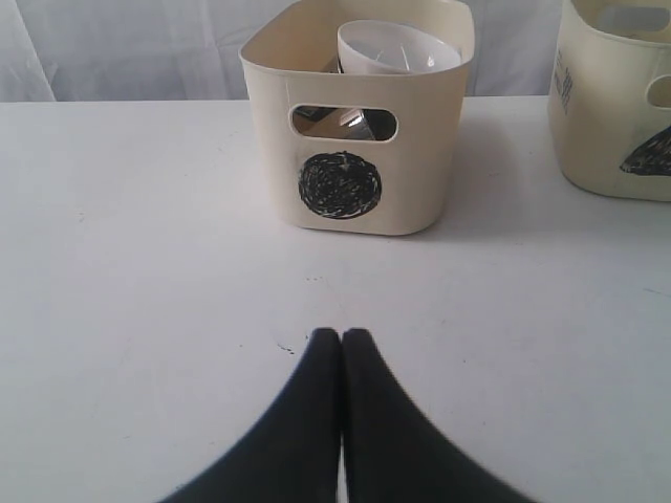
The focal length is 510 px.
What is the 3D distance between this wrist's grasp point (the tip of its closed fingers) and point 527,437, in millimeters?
208

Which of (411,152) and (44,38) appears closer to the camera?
(411,152)

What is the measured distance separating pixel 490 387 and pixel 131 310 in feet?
0.813

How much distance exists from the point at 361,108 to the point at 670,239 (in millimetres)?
284

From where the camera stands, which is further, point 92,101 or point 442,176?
point 92,101

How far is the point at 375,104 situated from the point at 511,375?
0.195 metres

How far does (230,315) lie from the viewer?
0.364 metres

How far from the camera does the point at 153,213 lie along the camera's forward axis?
47.9 cm

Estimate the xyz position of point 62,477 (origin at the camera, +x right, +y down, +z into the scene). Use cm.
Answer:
(-13.9, 12.7, 26.7)

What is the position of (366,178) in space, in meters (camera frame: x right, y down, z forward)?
(0.025, -0.038, 0.398)

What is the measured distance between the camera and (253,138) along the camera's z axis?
0.612 m

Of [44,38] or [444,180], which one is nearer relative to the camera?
[444,180]

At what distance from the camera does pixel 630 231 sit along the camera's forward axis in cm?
44.2

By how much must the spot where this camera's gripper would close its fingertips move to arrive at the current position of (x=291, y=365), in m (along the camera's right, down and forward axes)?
(-0.028, 0.054, 0.206)

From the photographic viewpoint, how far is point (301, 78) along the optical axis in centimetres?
35.2

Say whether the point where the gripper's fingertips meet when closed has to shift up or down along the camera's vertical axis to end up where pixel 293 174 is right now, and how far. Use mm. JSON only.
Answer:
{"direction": "up", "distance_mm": 75}

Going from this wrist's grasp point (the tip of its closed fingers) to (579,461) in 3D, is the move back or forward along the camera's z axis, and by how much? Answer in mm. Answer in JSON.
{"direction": "forward", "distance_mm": 149}

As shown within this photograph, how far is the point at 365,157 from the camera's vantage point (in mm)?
385

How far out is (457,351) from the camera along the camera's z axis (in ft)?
1.091

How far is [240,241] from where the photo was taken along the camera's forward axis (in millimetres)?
439

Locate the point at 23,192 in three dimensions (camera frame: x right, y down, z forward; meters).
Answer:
(-0.307, -0.036, 0.516)

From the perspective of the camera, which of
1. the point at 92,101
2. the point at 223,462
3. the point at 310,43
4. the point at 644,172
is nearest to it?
the point at 223,462

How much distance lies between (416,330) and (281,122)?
0.583ft

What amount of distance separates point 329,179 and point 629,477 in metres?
0.265

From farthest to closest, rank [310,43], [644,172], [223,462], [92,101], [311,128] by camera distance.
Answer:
[92,101] → [310,43] → [644,172] → [311,128] → [223,462]

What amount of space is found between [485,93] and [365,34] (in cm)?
33.9

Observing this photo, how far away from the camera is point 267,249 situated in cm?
42.8
